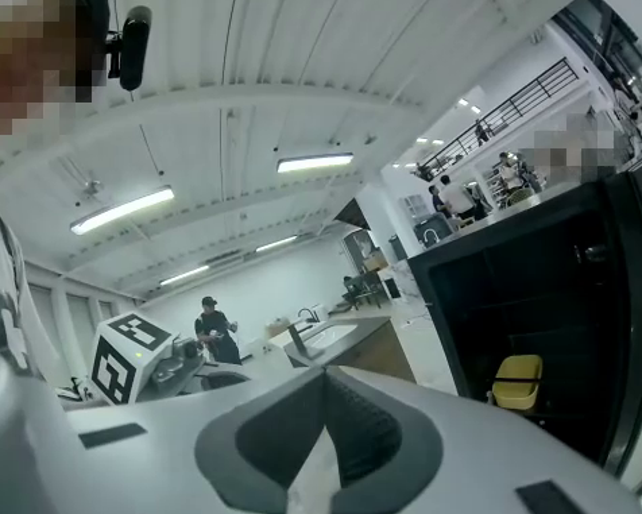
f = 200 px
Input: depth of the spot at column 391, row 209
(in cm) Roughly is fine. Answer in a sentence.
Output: From the viewpoint of this photo, the spot at column 391, row 209 is 372 cm away.
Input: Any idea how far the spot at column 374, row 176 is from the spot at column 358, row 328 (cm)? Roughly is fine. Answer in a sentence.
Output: Going straight from the spot at column 374, row 176 to the spot at column 358, row 328 covers 355 cm.
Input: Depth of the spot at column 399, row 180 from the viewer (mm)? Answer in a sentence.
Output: From where the picture was taken, the spot at column 399, row 180 is about 4550 mm away.
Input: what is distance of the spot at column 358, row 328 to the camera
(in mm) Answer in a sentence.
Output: The depth of the spot at column 358, row 328 is 1173 mm.
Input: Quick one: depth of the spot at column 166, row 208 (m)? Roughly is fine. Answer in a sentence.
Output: The distance from the camera to the spot at column 166, row 208 is 2.44 m.
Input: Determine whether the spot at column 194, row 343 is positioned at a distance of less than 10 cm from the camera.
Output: no
